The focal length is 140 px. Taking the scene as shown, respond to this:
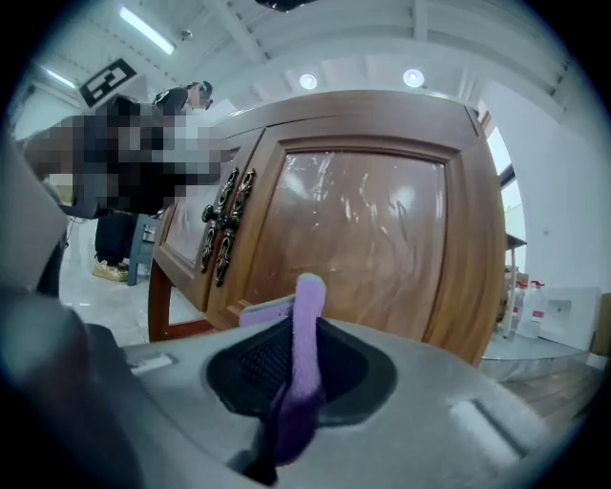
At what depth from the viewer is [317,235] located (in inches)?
5.02

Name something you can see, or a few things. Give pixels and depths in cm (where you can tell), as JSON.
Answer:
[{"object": "brown wooden sink cabinet", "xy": [372, 239], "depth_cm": 11.0}, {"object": "soft lilac cloth", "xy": [305, 372]}]

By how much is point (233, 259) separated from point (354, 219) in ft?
0.432

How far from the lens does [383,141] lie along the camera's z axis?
0.370 feet

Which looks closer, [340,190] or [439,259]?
[439,259]

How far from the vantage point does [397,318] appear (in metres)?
0.094

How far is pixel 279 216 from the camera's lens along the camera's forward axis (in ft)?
0.477

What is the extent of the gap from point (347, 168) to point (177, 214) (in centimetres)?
34.2

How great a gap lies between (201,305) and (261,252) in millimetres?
116

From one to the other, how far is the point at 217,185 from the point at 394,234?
9.74 inches

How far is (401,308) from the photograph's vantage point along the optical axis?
9.3 centimetres

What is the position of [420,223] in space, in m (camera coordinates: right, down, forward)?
(0.091, -0.018, 0.097)

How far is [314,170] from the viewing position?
5.51 inches

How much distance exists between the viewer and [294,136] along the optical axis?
5.93 inches

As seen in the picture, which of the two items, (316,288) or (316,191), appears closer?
(316,288)

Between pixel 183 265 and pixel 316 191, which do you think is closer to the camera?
pixel 316 191

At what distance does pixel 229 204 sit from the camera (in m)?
0.166

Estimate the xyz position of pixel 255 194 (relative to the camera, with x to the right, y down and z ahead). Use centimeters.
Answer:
(-5.9, -5.9, 15.5)
